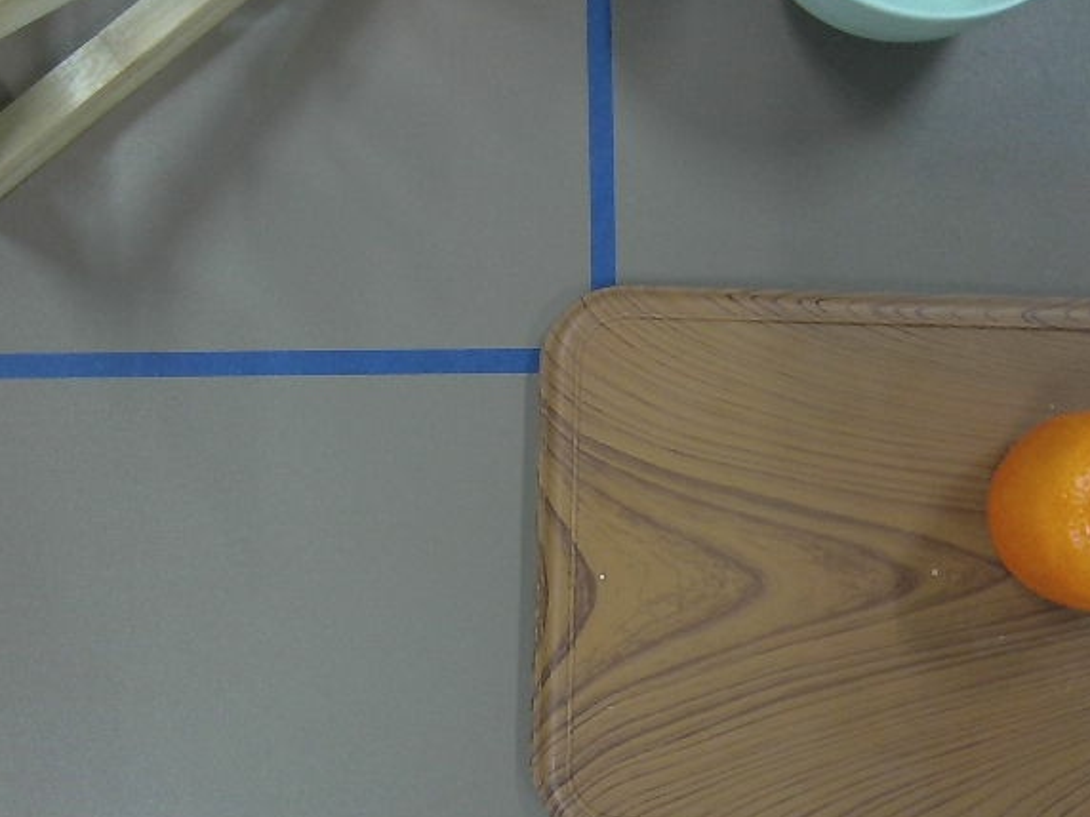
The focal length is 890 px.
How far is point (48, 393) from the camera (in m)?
0.355
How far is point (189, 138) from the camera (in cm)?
36.2
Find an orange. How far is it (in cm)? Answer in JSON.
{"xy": [1066, 513], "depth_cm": 29.9}
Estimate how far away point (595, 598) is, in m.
0.341
